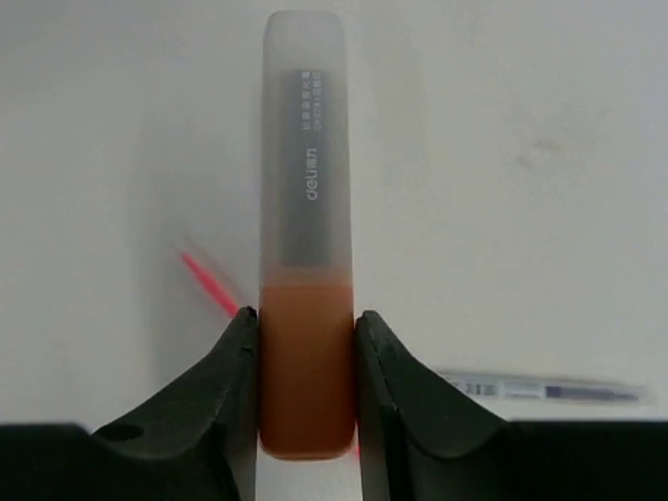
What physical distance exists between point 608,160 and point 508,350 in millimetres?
112

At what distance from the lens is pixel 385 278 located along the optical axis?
26.9 centimetres

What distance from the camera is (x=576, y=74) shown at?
0.302 m

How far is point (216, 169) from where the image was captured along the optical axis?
27.3 cm

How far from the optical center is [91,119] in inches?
10.76

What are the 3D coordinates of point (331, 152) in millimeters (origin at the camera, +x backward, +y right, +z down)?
(-151, -1, -26)

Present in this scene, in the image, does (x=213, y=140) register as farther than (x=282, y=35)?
Yes

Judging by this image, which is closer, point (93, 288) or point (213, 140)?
point (93, 288)

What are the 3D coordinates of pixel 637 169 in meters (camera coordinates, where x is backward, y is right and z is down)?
(-0.293, 0.154, -0.041)

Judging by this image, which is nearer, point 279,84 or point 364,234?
point 279,84

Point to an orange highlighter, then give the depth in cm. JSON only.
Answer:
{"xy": [307, 250], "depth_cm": 14.1}

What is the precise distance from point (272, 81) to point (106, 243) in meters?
0.142

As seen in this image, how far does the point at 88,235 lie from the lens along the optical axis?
10.26 inches

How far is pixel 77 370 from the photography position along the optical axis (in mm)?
247

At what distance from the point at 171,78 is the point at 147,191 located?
59mm

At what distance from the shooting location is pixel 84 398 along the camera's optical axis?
245mm

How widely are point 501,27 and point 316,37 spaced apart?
182 mm

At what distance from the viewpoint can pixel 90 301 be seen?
0.834 ft
